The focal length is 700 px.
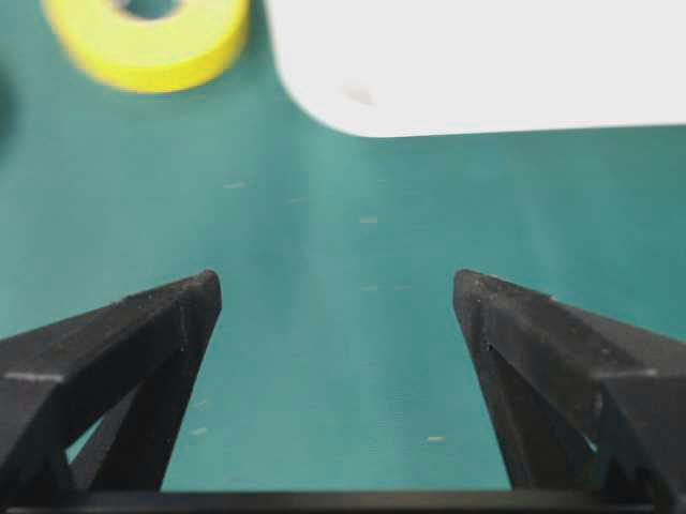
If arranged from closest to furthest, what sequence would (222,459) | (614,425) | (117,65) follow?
(614,425), (222,459), (117,65)

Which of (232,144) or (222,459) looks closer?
(222,459)

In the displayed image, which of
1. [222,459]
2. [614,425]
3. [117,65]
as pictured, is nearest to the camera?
[614,425]

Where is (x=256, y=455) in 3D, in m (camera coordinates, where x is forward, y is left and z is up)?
(0.243, 0.029, -0.066)

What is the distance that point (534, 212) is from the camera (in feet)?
0.95

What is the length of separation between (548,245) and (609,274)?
27mm

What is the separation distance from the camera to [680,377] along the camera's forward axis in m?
0.08

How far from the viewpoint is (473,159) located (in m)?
0.29

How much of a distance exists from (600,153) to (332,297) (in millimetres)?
136

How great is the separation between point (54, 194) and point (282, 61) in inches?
3.97

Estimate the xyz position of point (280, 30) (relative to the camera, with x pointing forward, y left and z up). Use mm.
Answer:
(253, 21, 86)

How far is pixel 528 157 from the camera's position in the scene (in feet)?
0.98

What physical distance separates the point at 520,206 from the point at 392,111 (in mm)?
74

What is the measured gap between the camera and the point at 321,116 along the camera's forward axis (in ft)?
0.81

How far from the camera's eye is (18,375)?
8.4 centimetres

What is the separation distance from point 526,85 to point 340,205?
10.3 centimetres

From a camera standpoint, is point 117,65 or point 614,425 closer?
point 614,425

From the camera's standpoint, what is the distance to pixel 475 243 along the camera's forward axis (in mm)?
281

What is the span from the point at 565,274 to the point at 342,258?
0.09 m

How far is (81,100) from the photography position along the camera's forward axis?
0.28 m

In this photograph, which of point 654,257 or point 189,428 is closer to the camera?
point 189,428

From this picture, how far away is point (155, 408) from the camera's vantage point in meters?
0.13

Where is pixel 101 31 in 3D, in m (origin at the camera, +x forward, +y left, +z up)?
(0.271, 0.092, 0.092)
